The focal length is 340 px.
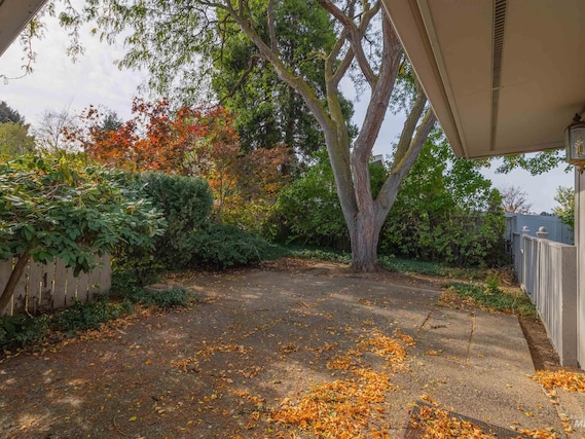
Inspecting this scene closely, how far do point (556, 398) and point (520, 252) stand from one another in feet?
16.0

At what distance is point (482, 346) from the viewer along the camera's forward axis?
3304 mm

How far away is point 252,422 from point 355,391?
0.75 meters

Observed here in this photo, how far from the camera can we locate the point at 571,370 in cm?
279

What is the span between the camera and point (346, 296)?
204 inches

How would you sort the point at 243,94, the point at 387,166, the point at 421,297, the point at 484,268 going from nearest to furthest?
the point at 421,297, the point at 484,268, the point at 387,166, the point at 243,94

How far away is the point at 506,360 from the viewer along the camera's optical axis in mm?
2987

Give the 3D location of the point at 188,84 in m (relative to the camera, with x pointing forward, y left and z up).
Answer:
(9.74, 3.00, 3.88)

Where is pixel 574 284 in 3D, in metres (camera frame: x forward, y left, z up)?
(2.86, -2.29, -0.53)

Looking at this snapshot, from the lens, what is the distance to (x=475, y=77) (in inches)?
92.0

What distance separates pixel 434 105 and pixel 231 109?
32.8ft

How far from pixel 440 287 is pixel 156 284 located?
4824mm

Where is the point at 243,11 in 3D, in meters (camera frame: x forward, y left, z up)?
(8.21, 1.20, 5.01)

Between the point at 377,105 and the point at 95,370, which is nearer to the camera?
the point at 95,370

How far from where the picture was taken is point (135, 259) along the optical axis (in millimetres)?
5259

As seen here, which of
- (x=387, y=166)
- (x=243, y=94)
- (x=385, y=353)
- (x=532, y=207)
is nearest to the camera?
(x=385, y=353)

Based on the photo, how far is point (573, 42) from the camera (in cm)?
186

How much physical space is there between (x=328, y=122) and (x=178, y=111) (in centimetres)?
377

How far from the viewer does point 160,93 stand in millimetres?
9139

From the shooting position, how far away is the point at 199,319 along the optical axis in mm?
3799

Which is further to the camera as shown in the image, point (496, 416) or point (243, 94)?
point (243, 94)

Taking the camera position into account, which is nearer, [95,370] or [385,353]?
[95,370]

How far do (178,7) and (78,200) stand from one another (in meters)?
7.32
